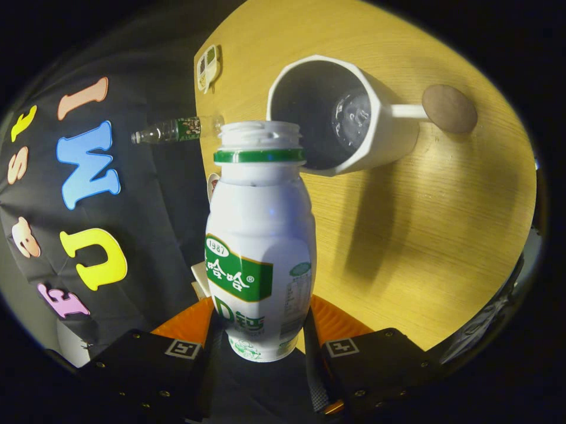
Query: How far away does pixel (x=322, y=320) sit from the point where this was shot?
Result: 0.097 m.
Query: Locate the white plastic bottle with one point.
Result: (x=260, y=235)
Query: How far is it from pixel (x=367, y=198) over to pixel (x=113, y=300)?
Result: 0.989 m.
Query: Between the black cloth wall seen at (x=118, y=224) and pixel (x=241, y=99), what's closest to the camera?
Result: Pixel (x=241, y=99).
